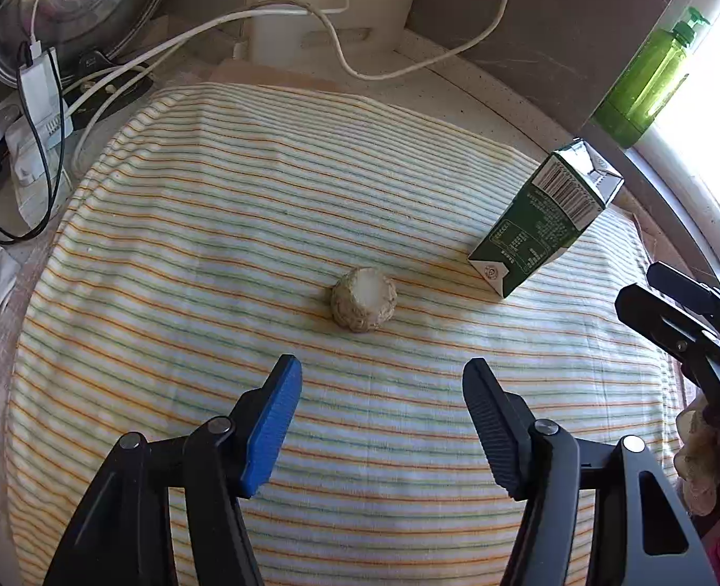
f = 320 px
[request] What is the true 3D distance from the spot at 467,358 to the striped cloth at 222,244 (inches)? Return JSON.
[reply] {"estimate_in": 6.3}
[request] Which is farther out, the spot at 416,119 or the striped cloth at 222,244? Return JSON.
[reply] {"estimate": "spot at 416,119"}
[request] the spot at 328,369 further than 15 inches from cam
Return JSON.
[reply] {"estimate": false}
